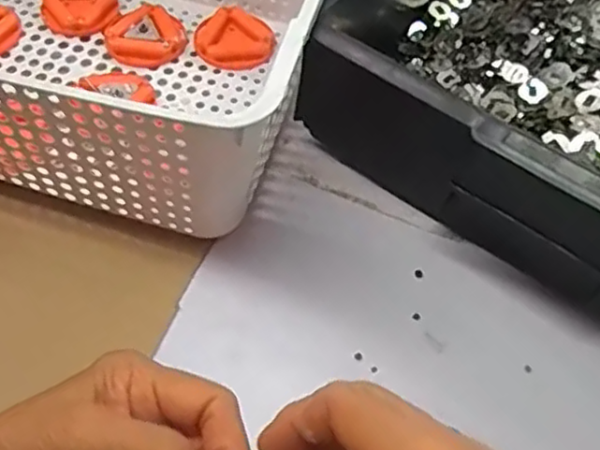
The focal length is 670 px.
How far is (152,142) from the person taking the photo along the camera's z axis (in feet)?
1.100

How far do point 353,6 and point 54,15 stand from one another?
0.241 metres

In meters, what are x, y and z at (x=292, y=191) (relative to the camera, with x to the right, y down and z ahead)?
(-0.006, -0.023, 0.458)

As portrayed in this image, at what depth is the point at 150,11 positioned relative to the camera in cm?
52.4

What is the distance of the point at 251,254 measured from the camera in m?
0.428

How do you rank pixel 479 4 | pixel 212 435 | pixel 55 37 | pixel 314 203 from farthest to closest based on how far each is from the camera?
pixel 479 4, pixel 55 37, pixel 314 203, pixel 212 435

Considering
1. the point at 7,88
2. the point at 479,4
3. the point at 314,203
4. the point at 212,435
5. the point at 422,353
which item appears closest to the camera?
the point at 212,435

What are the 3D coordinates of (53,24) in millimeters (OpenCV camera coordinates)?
(-199, -162, 508)

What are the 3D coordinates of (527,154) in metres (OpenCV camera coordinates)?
(0.110, -0.036, 0.348)

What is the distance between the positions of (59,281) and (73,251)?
0.021m

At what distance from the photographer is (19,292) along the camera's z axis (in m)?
0.383

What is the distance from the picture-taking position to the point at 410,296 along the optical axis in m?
0.421

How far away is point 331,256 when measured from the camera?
17.11 inches

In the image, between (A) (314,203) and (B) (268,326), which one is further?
(A) (314,203)

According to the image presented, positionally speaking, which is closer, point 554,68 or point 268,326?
point 268,326

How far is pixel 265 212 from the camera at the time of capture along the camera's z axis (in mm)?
446

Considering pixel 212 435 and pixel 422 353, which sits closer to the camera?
pixel 212 435

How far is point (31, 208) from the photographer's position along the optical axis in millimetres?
412

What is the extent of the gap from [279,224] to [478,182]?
0.426ft

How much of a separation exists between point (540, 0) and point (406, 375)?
0.321 metres

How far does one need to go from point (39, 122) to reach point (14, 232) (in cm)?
9.3

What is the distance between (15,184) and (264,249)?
0.553ft

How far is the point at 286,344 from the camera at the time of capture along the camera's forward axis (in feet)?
1.303
